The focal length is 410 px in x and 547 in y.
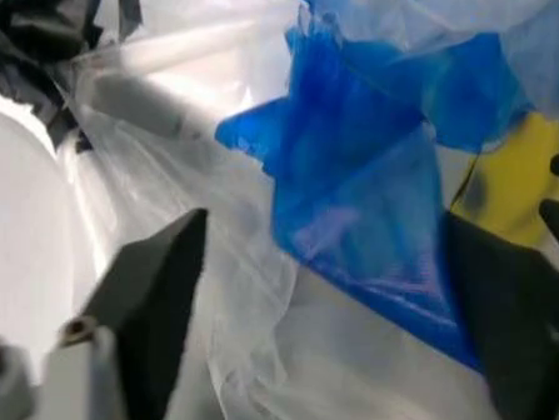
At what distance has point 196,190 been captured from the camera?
192mm

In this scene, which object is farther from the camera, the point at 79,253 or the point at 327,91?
the point at 79,253

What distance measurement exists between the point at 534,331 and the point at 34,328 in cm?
19.5

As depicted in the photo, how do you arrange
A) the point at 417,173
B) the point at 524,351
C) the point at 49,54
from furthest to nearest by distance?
1. the point at 49,54
2. the point at 417,173
3. the point at 524,351

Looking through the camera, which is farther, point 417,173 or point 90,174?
point 90,174

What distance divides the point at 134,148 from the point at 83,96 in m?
0.026

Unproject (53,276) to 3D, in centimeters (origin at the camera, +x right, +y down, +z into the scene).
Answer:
(-10.5, 2.3, 18.9)

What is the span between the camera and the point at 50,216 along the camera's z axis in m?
0.191

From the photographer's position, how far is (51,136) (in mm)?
182

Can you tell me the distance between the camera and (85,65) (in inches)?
7.02

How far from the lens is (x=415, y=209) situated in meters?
0.123

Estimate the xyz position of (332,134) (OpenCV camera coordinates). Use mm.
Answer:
(17, -18, 128)

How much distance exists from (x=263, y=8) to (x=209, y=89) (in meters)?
0.037

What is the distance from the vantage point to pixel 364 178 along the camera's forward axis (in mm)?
125

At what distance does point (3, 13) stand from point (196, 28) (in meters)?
0.078

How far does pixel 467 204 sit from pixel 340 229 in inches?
3.92

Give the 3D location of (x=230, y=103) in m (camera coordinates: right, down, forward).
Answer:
(-0.022, -0.036, 0.186)

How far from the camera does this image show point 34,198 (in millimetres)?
189

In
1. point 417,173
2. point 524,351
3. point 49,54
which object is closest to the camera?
point 524,351

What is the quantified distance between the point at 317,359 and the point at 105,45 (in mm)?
146

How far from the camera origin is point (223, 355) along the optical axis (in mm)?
194

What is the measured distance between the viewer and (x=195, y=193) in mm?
192

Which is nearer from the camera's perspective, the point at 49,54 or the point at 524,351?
the point at 524,351
